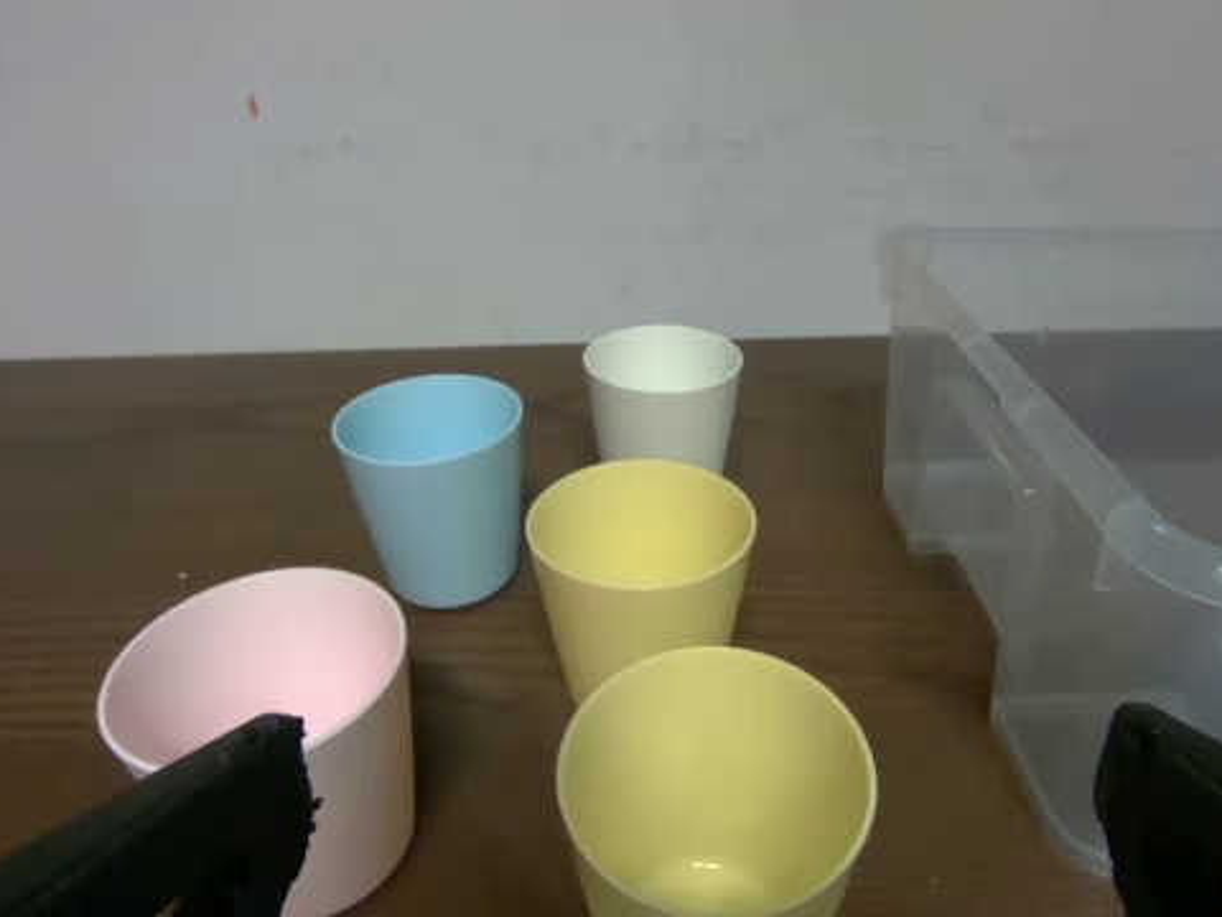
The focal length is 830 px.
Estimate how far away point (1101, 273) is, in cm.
39.8
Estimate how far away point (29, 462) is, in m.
0.455
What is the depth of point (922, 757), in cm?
29.8
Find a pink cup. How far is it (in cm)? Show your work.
Location: (283, 645)
Opposite edges: (176, 607), (413, 824)
Size in the image = √((413 - 176)² + (824 - 607)²) = 321 px
True size ≈ 9.5 cm
Depth = focal length · true size / size in the image = 830 · 9.5 / 321 = 24.6 cm
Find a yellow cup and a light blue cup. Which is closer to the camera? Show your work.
Yellow cup: pixel (640, 526), depth ≈ 31.8 cm
Light blue cup: pixel (423, 434), depth ≈ 36.3 cm
Depths: 31.8 < 36.3
Closer to the camera: yellow cup
